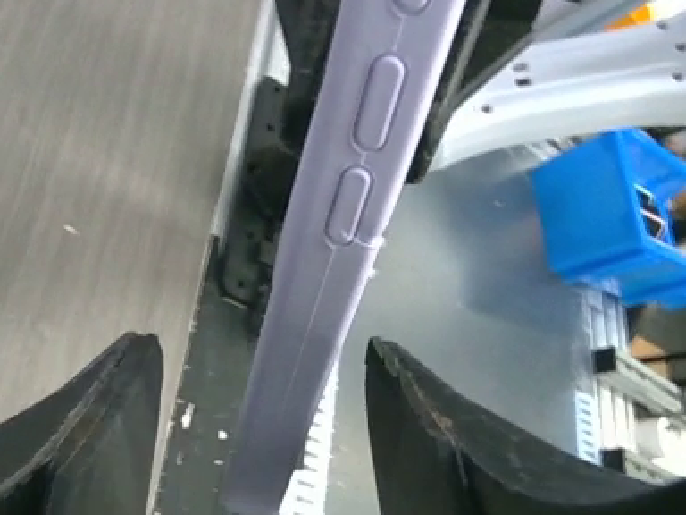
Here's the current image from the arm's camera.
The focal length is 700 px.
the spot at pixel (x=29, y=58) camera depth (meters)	0.431
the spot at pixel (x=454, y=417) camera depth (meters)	0.097
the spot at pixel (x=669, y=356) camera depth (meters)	2.351
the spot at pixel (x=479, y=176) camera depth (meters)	0.773
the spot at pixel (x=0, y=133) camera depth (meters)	0.403
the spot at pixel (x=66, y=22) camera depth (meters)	0.460
